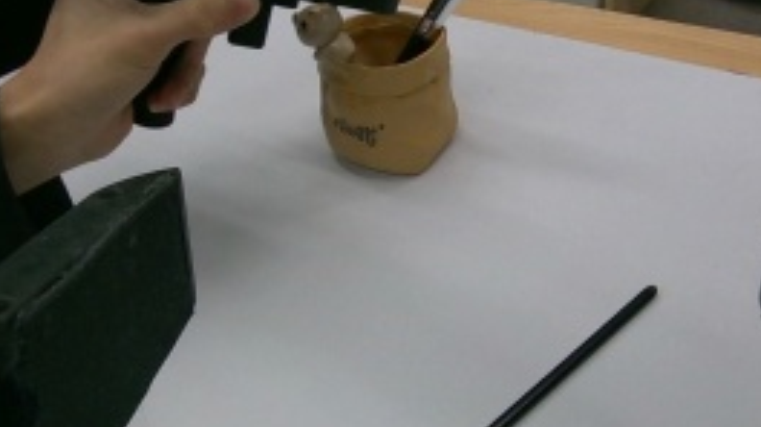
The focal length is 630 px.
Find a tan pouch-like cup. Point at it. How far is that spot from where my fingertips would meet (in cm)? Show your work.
Where the fingertips would meet: pixel (469, 188), depth ≈ 11.2 cm
Tan pouch-like cup: pixel (387, 111), depth ≈ 35.2 cm
Forward = object depth - fingertip depth = 35.2 - 11.2 = 24.0 cm
Right of the fingertips ≈ -2.7 cm
Down from the fingertips ≈ -2.9 cm
Distance = √(forward² + right² + down²) = √(24.0² + (-2.7)² + (-2.9)²) = 24.3 cm
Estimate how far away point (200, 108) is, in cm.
48.0
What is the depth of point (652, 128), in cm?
39.0
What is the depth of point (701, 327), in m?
0.273
